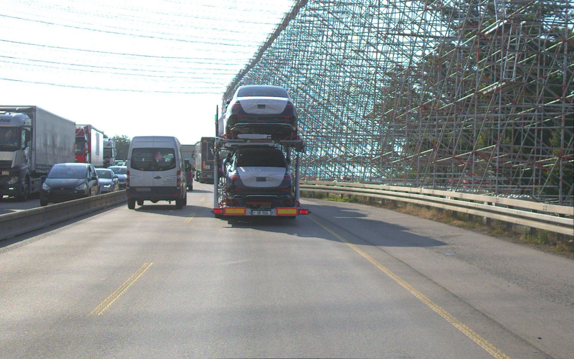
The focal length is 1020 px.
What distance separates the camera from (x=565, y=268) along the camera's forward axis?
16.8 m

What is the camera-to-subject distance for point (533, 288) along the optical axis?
13.9 m

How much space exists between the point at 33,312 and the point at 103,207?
78.9 feet

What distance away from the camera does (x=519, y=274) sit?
1582cm

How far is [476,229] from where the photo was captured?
2703cm

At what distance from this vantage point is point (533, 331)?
10.1 metres

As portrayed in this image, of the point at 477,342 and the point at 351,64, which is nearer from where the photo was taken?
the point at 477,342

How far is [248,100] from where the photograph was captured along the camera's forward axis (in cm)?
2667

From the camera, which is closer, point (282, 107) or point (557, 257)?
point (557, 257)

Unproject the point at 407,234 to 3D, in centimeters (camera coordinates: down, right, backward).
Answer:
(141, 293, -2466)

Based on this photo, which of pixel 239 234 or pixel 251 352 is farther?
pixel 239 234

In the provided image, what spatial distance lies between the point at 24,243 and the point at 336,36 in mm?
52830

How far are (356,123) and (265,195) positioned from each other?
36967 millimetres

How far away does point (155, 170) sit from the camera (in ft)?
116

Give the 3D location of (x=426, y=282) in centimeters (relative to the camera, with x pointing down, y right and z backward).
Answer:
(151, 201, -1458)

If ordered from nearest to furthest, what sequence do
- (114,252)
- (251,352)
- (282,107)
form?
(251,352)
(114,252)
(282,107)

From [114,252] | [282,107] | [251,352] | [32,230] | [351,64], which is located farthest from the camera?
[351,64]

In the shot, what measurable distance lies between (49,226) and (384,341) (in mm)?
16446

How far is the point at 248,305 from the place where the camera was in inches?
468

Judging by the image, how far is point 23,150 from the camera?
1652 inches

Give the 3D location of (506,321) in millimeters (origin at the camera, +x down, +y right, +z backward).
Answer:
(1519, 2322, -10741)

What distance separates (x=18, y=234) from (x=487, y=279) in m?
10.7

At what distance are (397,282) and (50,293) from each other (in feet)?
15.9
